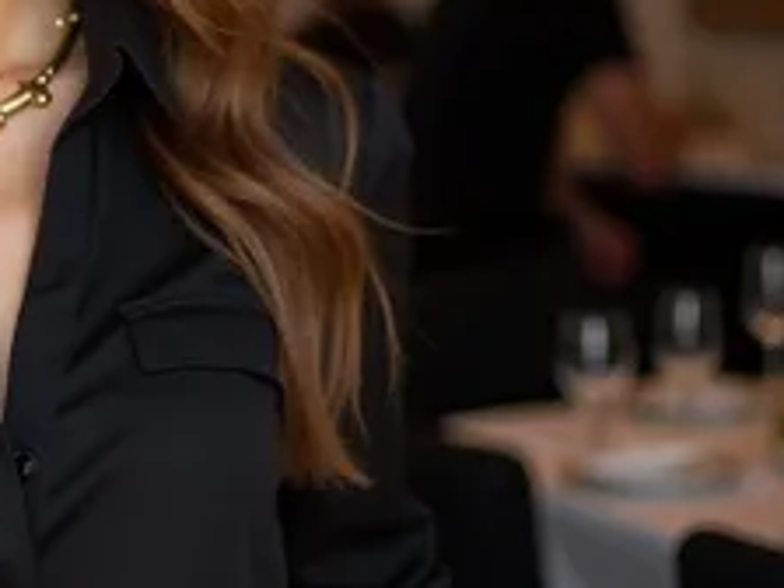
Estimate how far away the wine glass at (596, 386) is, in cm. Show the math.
Endpoints: (596, 308), (596, 446)
Actual size ≈ 18.5 cm
Size in pixels = 446 − 308 = 138 px
Focal length ≈ 3290 px
Depth = focal length × actual size / size in pixels = 3290 × 18.5 / 138 = 441.1 cm
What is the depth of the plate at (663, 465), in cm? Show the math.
Endpoints: (566, 468), (739, 468)
Actual size ≈ 21.9 cm
Size in pixels = 739 − 566 = 173 px
Depth = focal length × actual size / size in pixels = 3290 × 21.9 / 173 = 416.5 cm
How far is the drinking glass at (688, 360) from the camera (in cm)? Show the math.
Endpoints: (688, 285), (688, 417)
Actual size ≈ 18.7 cm
Size in pixels = 417 − 285 = 132 px
Depth = focal length × actual size / size in pixels = 3290 × 18.7 / 132 = 466.1 cm
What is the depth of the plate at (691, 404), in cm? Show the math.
Endpoints: (634, 401), (748, 401)
Actual size ≈ 16.3 cm
Size in pixels = 748 − 634 = 114 px
Depth = focal length × actual size / size in pixels = 3290 × 16.3 / 114 = 470.4 cm
